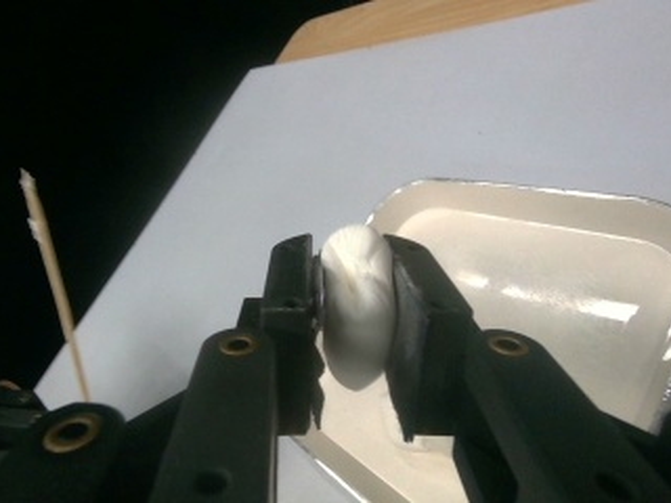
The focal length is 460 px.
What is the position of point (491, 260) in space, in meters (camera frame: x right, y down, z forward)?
(0.073, 0.004, 0.221)

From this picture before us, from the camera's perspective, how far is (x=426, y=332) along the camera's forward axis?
0.075 meters

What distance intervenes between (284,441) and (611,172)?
0.669 ft

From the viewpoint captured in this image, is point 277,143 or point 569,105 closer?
point 569,105

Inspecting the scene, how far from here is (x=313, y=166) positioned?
35.6cm

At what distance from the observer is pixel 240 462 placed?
0.048 meters

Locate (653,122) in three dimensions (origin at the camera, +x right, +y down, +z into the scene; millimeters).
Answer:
(140, -57, 211)

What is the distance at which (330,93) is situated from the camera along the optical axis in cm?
39.8

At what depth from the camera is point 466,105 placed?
288mm

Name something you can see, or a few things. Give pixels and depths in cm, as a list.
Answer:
- soft white marshmallow (357, 309): 8.9 cm

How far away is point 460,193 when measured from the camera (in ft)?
0.781

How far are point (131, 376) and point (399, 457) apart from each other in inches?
10.09

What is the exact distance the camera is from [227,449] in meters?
0.049

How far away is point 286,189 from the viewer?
0.363 metres

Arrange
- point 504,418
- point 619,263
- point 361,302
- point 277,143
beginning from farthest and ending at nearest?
point 277,143 > point 619,263 > point 361,302 > point 504,418

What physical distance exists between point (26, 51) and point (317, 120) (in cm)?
69.7

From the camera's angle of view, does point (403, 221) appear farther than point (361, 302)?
Yes

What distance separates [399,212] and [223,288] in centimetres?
15.7
